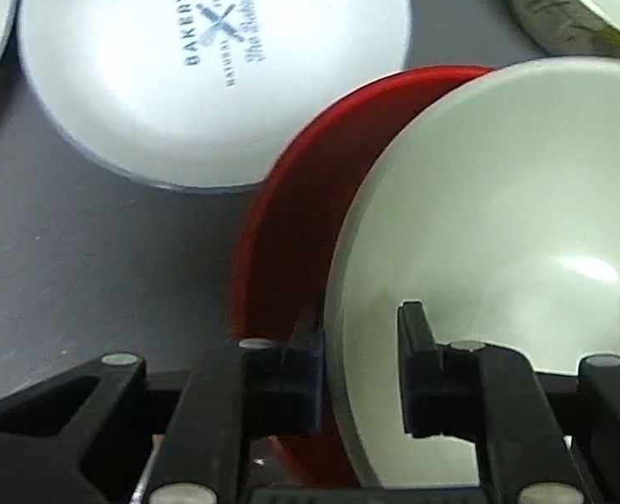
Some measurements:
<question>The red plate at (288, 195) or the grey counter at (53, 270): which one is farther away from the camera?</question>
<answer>The grey counter</answer>
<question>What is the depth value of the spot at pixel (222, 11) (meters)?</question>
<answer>0.280m</answer>
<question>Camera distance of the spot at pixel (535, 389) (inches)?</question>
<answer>3.4in</answer>
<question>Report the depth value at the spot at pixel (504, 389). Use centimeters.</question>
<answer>8.8cm</answer>
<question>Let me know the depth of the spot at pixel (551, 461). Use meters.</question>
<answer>0.068m</answer>
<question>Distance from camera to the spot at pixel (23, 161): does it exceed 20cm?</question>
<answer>Yes</answer>
